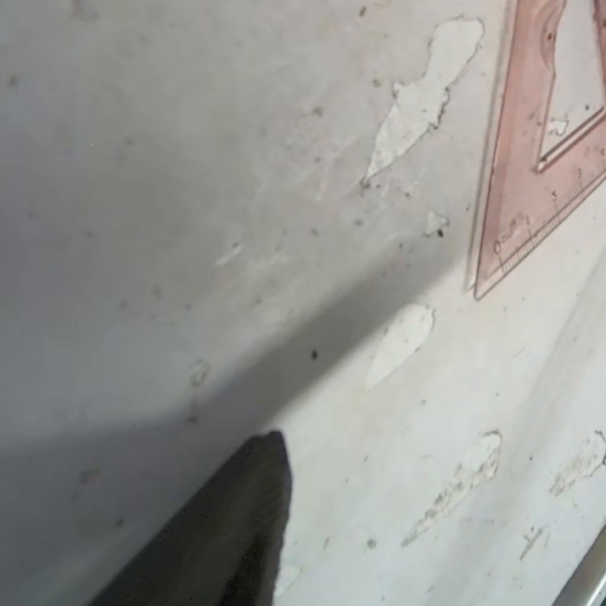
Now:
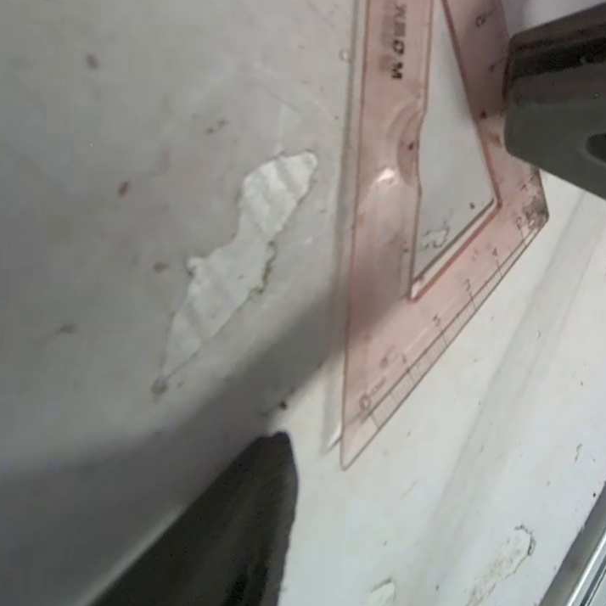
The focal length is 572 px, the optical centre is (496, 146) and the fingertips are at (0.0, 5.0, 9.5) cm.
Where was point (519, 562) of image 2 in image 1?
[596, 467]
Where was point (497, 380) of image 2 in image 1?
[592, 279]
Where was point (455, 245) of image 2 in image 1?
[572, 138]
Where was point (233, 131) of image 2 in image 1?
out of view
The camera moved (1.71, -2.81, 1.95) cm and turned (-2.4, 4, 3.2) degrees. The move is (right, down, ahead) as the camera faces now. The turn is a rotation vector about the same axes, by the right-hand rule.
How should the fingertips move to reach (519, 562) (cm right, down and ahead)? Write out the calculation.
In image 1: (596, 467)
Lens distortion: small
With the camera's turn undone = (596, 467) rotated by (2.4, -4, -3.2) degrees = (570, 428)
Parallax in y = 428 − 562 = -134 px
Pixels from centre = 428 − 146 = 282 px
Depth = (focal length × move down − pixels from centre × move ahead) / parallax = (572 × (-2.81) − 282 × 1.95) / (-134) = (-1607.32 − 549.9) / (-134) = -2157.22 / (-134) = 16.1 cm
Right of the camera ≈ 0.7 cm
Down from the camera ≈ 11.0 cm
From the fingertips = (right, down, depth) − fingertips = (0.7, 11.0, 16.1) − (0.0, 5.0, 9.5) = (0.7, 6.0, 6.6) cm
Between the fingers? no
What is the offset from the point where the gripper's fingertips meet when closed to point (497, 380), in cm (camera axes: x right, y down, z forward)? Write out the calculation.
In image 1: (592, 279)
Lens distortion: small
With the camera's turn undone = (592, 279) rotated by (2.4, -4, -3.2) degrees = (557, 248)
Parallax in y = 248 − 380 = -132 px
Pixels from centre = 248 − 146 = 102 px
Depth = (focal length × move down − pixels from centre × move ahead) / parallax = (572 × (-2.81) − 102 × 1.95) / (-132) = (-1607.32 − 198.9) / (-132) = -1806.22 / (-132) = 13.7 cm
Right of the camera ≈ 0.0 cm
Down from the camera ≈ 5.3 cm
From the fingertips = (right, down, depth) − fingertips = (0.0, 5.3, 13.7) − (0.0, 5.0, 9.5) = (0.0, 0.3, 4.2) cm
Between the fingers? no
